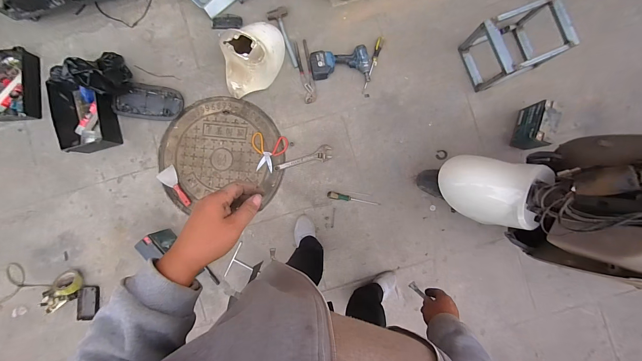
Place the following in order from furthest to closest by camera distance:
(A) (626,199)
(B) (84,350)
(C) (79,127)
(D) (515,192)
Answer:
(C) (79,127) → (D) (515,192) → (A) (626,199) → (B) (84,350)

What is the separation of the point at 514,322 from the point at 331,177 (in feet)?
3.581

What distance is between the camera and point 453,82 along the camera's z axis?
126.4 centimetres

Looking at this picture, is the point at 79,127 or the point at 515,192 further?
the point at 79,127

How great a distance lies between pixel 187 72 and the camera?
1.279 m

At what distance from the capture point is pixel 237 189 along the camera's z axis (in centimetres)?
36.3

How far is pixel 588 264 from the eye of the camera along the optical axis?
2.285 ft

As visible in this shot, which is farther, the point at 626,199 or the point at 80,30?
the point at 80,30

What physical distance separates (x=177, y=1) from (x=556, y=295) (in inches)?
87.91

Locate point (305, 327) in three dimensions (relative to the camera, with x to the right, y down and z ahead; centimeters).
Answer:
(-1.3, 12.5, 23.6)

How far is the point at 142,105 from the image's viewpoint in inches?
48.90

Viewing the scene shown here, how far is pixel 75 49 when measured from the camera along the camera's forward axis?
4.135 ft

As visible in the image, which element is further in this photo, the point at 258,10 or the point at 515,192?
the point at 258,10

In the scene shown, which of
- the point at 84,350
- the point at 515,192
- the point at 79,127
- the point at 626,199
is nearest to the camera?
the point at 84,350

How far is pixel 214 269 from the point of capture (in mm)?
1252

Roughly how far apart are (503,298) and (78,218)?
6.463 ft

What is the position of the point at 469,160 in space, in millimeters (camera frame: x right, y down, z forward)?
(491, -65, 924)

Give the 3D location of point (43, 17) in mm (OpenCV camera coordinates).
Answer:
(-1241, -730, 1246)

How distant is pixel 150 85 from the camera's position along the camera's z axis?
1240 millimetres

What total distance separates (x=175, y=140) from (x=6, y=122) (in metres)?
0.726

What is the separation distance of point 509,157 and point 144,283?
147.6 centimetres

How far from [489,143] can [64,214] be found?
1978 mm

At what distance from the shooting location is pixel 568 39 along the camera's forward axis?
3.469ft
